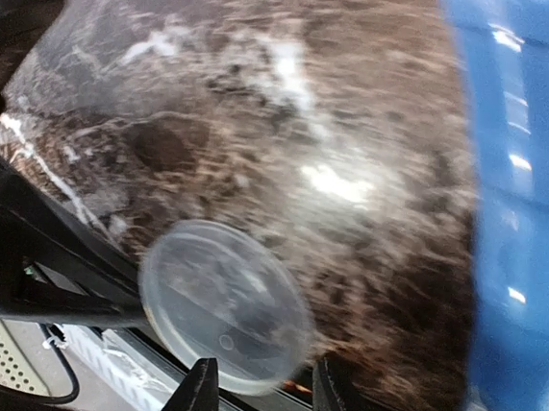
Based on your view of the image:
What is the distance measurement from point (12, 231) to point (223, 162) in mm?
76

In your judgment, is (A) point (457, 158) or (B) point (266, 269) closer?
(A) point (457, 158)

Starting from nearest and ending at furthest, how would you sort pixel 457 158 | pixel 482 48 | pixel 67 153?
pixel 482 48, pixel 457 158, pixel 67 153

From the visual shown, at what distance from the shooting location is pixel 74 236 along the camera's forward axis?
4.03 inches

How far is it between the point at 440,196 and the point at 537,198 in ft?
0.097

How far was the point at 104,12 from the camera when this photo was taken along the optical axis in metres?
0.094

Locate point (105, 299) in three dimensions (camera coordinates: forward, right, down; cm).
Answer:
(11.7, -6.8, 3.8)

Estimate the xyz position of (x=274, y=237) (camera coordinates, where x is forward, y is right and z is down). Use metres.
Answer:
(0.088, 0.000, 0.009)

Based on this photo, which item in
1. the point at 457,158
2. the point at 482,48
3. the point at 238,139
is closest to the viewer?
the point at 482,48

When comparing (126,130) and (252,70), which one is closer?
(252,70)

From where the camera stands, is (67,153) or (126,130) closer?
(126,130)

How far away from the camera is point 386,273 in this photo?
0.076 meters

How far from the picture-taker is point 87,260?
0.332 ft

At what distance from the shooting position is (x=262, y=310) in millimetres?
98

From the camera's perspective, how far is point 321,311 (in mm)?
88

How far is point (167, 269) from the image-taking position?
0.113m

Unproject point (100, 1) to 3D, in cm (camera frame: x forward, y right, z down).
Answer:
(9.3, -6.3, -7.5)

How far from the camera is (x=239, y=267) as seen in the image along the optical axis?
9.7 centimetres

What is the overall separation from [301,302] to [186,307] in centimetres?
4.7

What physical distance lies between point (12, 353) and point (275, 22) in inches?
22.20

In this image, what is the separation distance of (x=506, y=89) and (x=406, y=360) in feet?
0.244

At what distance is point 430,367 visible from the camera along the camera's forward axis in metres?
0.077

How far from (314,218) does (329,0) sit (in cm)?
5.2
